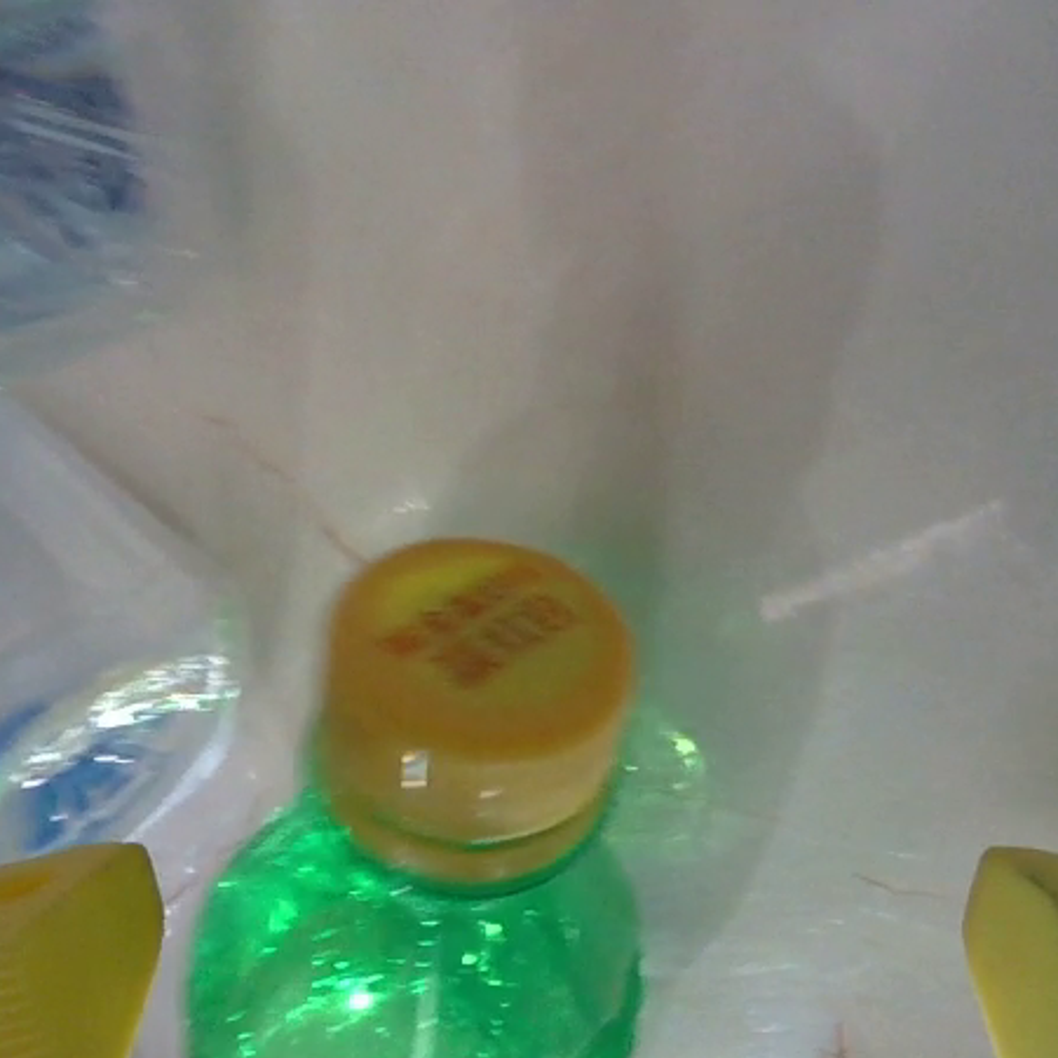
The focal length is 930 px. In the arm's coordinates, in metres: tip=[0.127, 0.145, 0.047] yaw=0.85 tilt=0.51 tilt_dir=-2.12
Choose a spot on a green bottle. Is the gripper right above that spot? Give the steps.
Green bottle: pixel (411, 998)
Spot straight below the gripper: (687, 709)
Gap right in the image: about -0.012 m
Gap up in the image: about -0.011 m
Image right, in the arm's axes = (cos(yaw), sin(yaw)) = (cos(0.85), sin(0.85)) = (0.660, 0.751)
Image up, in the arm's axes = (-sin(yaw), cos(yaw)) = (-0.751, 0.660)
Move = gap right * image right + gap up * image up = -0.012 * (0.660, 0.751) + (-0.011) * (-0.751, 0.660) = (0.000, -0.016) m
New position = tip + move = (0.127, 0.145) + (0.000, -0.016) = (0.127, 0.129) m
Length of the move = sqrt(0.000^2 + (-0.016)^2) = 0.016 m
Lined up (within 0.02 m)? 0.016 < 0.02, so yes
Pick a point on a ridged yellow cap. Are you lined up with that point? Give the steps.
Ridged yellow cap: pixel (477, 676)
Spot straight below the gripper: (687, 709)
Gap right in the image: about -0.008 m
Gap up in the image: about 0.026 m
Image right, in the arm's axes = (cos(yaw), sin(yaw)) = (cos(0.85), sin(0.85)) = (0.660, 0.751)
Image up, in the arm's axes = (-sin(yaw), cos(yaw)) = (-0.751, 0.660)
Move = gap right * image right + gap up * image up = -0.008 * (0.660, 0.751) + 0.026 * (-0.751, 0.660) = (-0.025, 0.011) m
New position = tip + move = (0.127, 0.145) + (-0.025, 0.011) = (0.102, 0.156) m
Length of the move = sqrt((-0.025)^2 + 0.011^2) = 0.027 m
Lined up (within 0.02 m)? 0.027 >= 0.02, so no
